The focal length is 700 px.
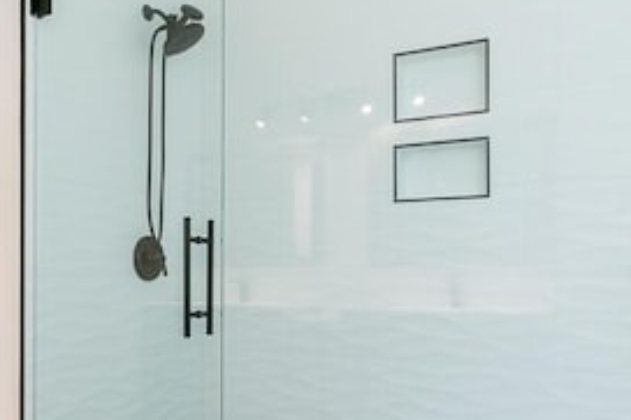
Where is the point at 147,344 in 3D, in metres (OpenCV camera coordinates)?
(-0.66, 0.52, 2.64)

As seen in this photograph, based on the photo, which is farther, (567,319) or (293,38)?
(293,38)

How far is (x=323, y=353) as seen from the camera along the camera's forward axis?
2.70 meters

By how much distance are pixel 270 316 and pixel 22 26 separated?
1.36 m

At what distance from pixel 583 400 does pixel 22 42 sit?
7.11 ft

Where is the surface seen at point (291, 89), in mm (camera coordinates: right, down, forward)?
(-104, -461, 2792)

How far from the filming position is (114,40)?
8.60ft

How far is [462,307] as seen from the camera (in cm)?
251

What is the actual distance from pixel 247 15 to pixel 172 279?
107cm

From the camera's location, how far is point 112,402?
97.7 inches

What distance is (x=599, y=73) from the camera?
2.38 m

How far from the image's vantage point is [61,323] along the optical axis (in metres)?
2.32

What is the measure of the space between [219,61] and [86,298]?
1038 mm

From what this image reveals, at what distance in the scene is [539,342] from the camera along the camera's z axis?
7.85ft

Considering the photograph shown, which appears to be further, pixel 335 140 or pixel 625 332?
pixel 335 140

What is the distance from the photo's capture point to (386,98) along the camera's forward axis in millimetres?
2692

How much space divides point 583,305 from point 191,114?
1574mm

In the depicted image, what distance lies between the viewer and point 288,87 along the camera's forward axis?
279 centimetres

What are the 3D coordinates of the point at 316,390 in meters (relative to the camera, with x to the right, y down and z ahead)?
(0.00, 0.71, 2.70)

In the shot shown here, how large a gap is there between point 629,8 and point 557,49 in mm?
231

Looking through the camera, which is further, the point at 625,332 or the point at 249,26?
the point at 249,26
